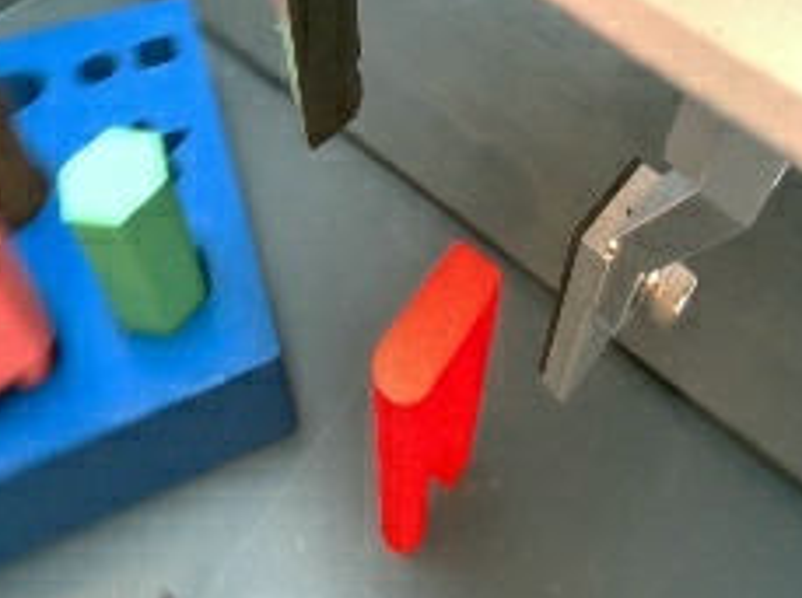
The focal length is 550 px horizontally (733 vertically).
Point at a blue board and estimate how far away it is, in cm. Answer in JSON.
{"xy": [120, 421], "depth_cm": 21.3}
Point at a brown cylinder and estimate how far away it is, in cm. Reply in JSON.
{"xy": [15, 190], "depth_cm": 24.8}
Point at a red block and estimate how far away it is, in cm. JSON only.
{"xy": [429, 372], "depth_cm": 16.6}
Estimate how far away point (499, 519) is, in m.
0.25
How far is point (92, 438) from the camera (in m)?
0.21
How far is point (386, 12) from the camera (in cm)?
33.6
